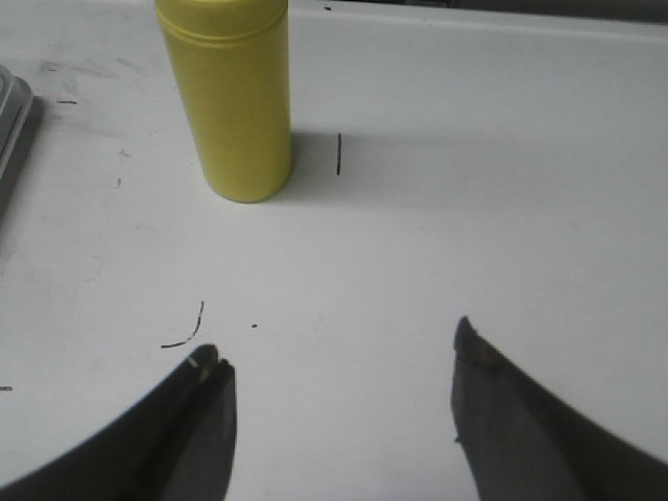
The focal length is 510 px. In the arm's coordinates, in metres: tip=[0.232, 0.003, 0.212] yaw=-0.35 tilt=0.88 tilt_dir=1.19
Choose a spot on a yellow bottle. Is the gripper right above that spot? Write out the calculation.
Yellow bottle: at (225, 44)
Where the gripper would land: (332, 471)
Gap right in the image: about -0.049 m
Gap up in the image: about 0.162 m
Image right, in the arm's axes = (cos(yaw), sin(yaw)) = (cos(-0.35), sin(-0.35)) = (0.939, -0.343)
Image up, in the arm's axes = (-sin(yaw), cos(yaw)) = (0.343, 0.939)
Move = gap right * image right + gap up * image up = -0.049 * (0.939, -0.343) + 0.162 * (0.343, 0.939) = (0.010, 0.169) m
New position = tip + move = (0.232, 0.003) + (0.010, 0.169) = (0.242, 0.172) m
Distance to move = sqrt(0.010^2 + 0.169^2) = 0.169 m
Lined up (within 0.02 m)? 0.169 >= 0.02, so no
